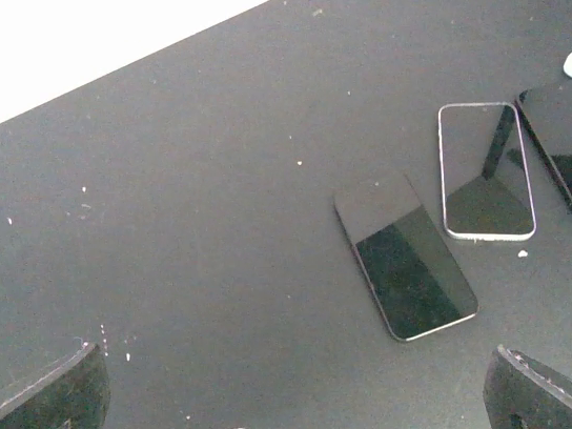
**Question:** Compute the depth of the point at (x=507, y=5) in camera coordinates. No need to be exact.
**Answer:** around 49 centimeters

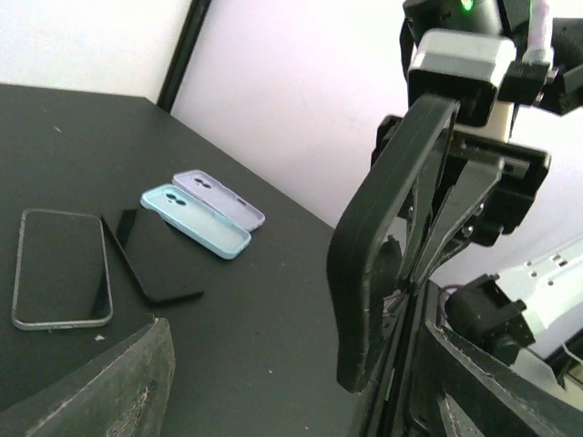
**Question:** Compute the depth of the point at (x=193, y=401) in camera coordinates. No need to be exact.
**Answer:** around 29 centimeters

